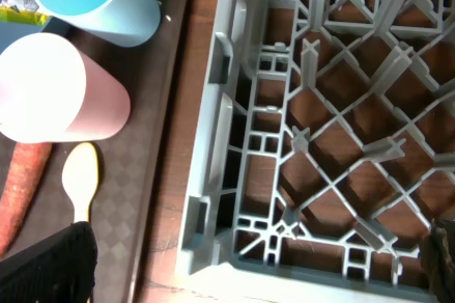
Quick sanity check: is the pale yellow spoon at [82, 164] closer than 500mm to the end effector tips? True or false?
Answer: true
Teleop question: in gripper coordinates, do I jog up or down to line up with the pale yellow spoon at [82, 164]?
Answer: down
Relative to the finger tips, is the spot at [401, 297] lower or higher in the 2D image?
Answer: lower
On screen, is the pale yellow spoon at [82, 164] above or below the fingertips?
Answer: above
